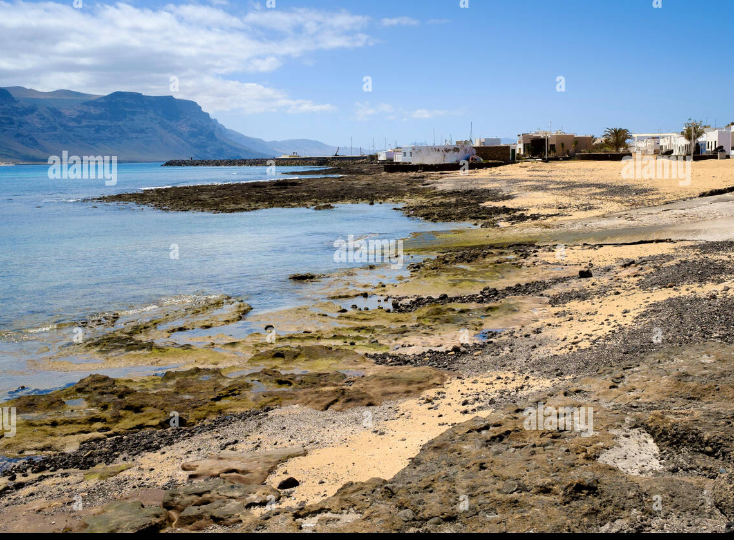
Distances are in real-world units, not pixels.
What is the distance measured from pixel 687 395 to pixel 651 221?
1995 centimetres

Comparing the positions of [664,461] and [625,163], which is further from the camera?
[625,163]

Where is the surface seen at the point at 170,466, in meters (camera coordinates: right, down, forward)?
(-2.69, 2.70, 8.30)

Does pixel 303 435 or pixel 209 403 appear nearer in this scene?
pixel 303 435

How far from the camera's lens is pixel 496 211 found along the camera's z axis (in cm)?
3747

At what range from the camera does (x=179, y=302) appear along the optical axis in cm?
1946

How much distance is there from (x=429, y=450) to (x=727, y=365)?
14.2 ft

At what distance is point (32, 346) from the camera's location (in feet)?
49.9

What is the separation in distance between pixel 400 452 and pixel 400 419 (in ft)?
4.61

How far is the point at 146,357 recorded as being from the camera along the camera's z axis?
13.7 metres

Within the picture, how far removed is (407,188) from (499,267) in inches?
1745

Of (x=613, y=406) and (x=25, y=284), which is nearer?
(x=613, y=406)

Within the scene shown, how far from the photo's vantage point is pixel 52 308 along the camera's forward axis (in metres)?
19.4

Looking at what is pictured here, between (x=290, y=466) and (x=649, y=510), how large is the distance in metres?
4.30

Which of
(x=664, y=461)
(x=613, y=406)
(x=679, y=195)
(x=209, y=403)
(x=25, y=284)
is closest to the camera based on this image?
(x=664, y=461)

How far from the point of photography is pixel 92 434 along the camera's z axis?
9840 mm

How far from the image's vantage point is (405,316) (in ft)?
51.7

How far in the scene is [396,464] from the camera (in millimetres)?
7367

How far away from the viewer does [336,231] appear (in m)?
37.5

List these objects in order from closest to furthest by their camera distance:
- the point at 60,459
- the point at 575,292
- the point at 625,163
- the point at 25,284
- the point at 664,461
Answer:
the point at 664,461 < the point at 60,459 < the point at 575,292 < the point at 25,284 < the point at 625,163

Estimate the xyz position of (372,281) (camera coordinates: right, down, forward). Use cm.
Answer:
(19, 41, 2109)

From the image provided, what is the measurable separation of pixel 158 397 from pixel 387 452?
5.18 meters

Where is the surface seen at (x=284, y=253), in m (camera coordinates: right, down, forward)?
(-4.01, -0.79, 29.51)
